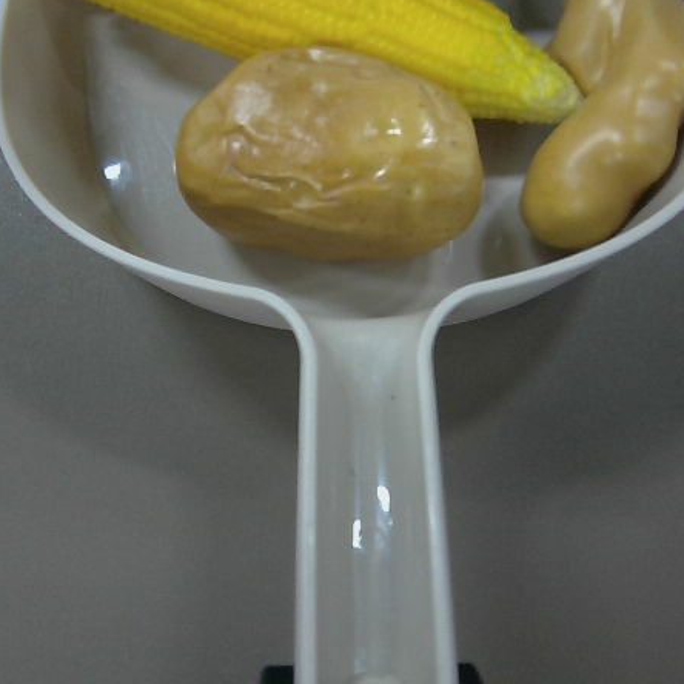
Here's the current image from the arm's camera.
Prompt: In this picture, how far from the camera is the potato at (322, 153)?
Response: 19 centimeters

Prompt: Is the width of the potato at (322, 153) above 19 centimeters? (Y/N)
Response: N

